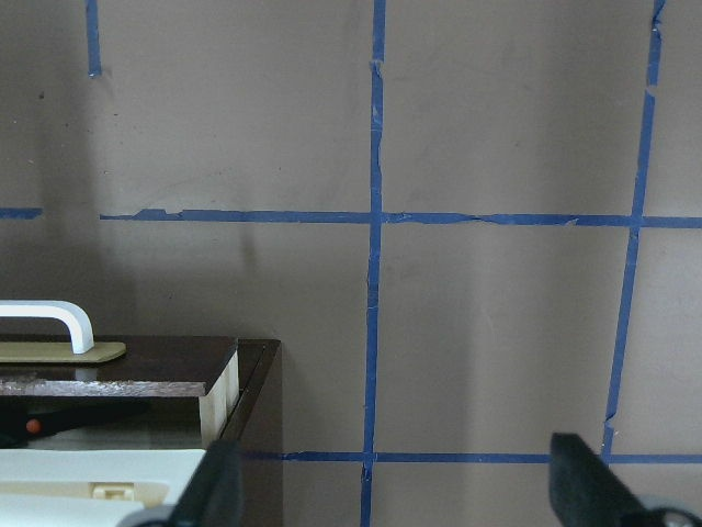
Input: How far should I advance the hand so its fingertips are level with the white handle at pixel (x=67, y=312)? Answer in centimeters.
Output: 19.4 cm.
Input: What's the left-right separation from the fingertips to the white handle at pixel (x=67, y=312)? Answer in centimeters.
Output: 21.1 cm left.
